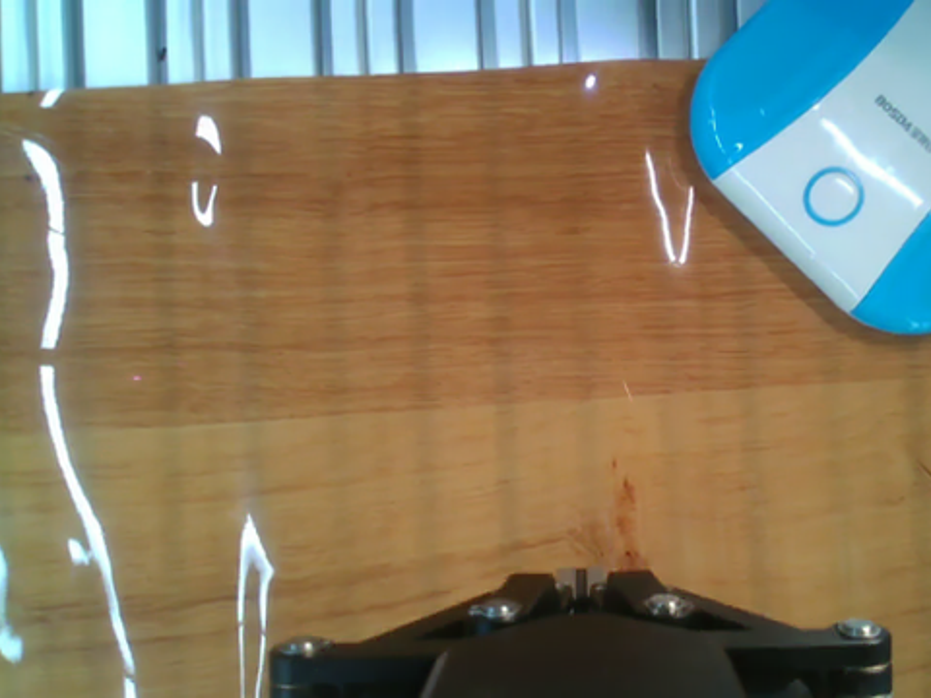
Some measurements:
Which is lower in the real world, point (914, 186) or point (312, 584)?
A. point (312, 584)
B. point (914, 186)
A
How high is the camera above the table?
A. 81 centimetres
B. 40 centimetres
B
